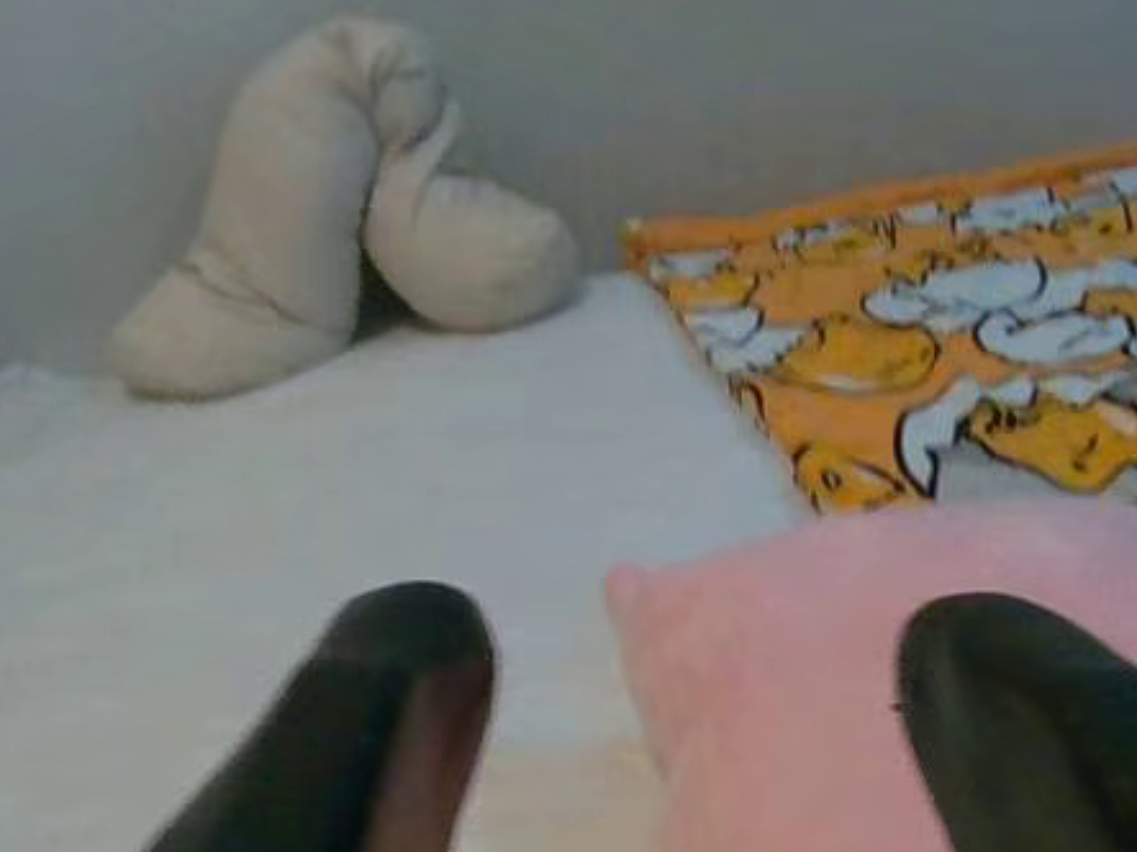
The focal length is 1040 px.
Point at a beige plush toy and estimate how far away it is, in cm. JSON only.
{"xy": [340, 132], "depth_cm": 104.7}
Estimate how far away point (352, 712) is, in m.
0.076
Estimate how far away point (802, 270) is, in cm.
107.3
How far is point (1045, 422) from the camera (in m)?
0.670
